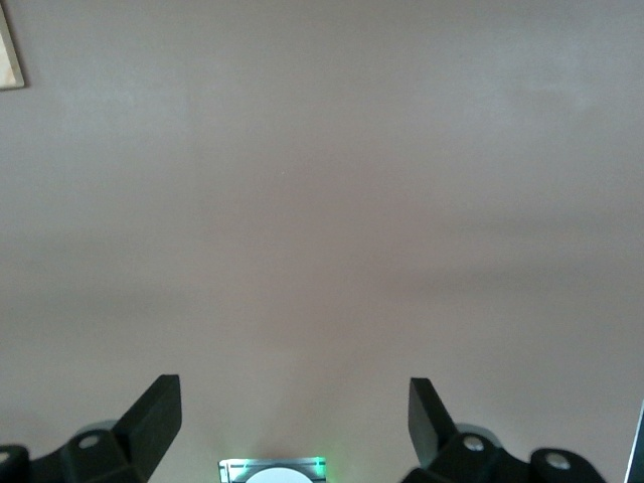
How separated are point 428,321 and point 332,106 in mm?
374

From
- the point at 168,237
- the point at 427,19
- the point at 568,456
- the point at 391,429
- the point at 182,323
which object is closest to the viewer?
the point at 568,456

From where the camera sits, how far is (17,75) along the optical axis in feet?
1.721

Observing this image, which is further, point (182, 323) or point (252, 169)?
point (182, 323)

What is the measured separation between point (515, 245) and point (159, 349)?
60.6 cm

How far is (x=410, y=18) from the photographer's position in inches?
20.62

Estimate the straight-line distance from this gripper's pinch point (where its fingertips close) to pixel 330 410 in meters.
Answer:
0.575

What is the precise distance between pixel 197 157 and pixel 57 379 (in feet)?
1.512

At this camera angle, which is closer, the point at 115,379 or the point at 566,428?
the point at 115,379

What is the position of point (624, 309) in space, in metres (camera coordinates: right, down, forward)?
(0.502, 0.111, 0.646)

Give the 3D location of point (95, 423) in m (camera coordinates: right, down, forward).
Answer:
(-0.408, 0.320, 0.686)

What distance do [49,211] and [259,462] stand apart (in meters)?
0.557

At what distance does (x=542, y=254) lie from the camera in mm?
617

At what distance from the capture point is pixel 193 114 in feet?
1.809

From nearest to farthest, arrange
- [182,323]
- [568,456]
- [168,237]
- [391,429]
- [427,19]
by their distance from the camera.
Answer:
1. [568,456]
2. [427,19]
3. [168,237]
4. [182,323]
5. [391,429]

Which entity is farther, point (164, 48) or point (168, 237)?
point (168, 237)

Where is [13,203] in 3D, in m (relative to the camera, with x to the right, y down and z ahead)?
(-0.468, -0.059, 0.580)

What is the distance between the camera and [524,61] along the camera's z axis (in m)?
0.541

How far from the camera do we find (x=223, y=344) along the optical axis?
2.131 ft

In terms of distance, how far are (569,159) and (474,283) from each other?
0.232 m

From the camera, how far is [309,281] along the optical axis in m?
0.622

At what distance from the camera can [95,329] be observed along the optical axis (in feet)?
2.093

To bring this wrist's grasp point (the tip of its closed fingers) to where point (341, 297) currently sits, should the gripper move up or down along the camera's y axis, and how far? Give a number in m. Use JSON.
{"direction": "down", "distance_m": 0.028}

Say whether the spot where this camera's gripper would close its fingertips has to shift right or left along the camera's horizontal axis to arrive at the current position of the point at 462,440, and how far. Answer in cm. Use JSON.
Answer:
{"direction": "right", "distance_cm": 4.8}

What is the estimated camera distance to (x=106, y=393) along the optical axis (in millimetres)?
671

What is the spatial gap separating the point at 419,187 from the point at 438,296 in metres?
0.182

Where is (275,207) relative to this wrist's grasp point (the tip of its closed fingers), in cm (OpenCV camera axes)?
(-6.4, -11.3, 42.5)
